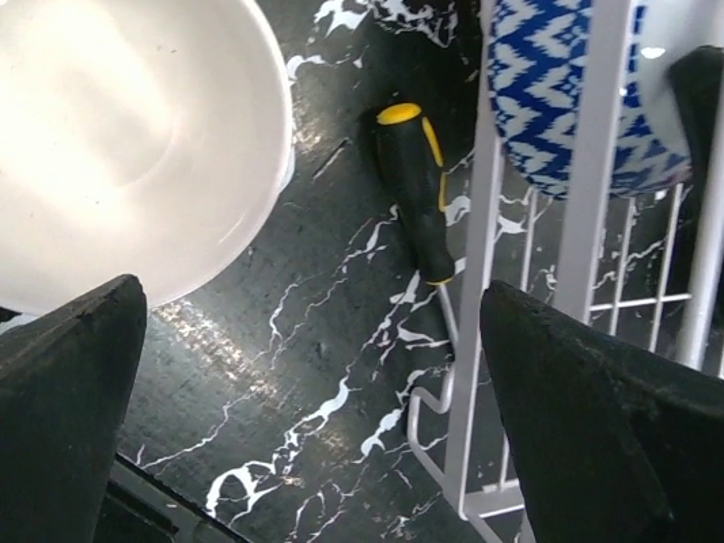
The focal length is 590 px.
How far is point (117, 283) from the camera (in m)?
0.137
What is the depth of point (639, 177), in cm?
19.5
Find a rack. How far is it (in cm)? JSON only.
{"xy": [492, 501], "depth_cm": 26.0}
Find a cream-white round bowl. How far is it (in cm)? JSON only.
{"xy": [68, 88], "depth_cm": 20.8}
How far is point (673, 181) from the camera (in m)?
0.202
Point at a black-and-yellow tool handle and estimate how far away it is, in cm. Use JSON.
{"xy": [408, 141], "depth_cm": 24.0}
